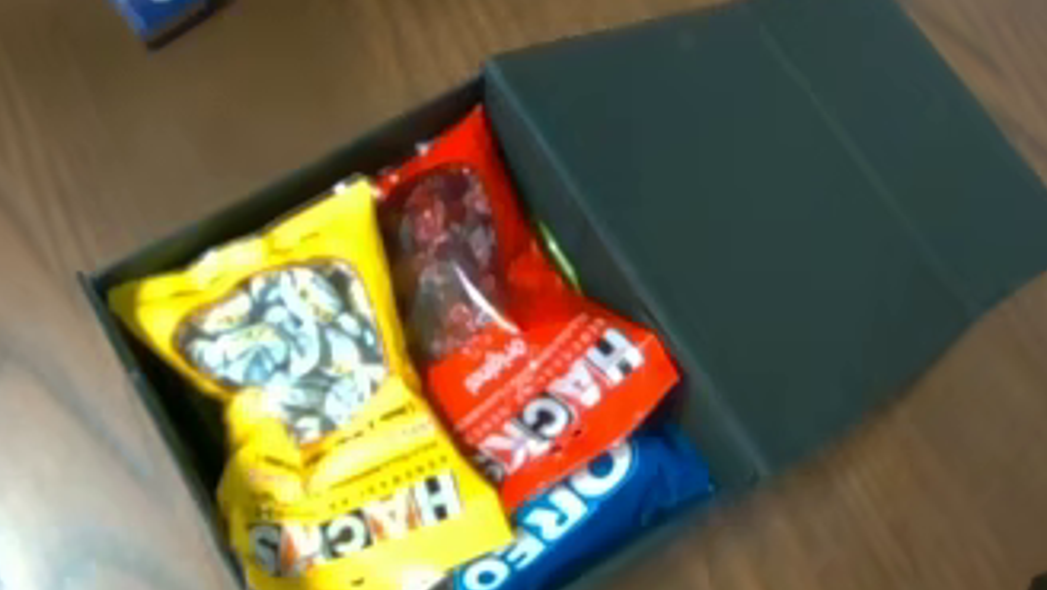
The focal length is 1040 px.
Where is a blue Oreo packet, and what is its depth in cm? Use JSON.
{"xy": [643, 479], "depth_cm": 41.9}
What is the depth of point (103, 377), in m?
0.456
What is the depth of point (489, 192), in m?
0.430
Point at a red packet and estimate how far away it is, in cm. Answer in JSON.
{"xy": [550, 374], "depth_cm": 40.5}
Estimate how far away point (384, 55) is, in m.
0.515
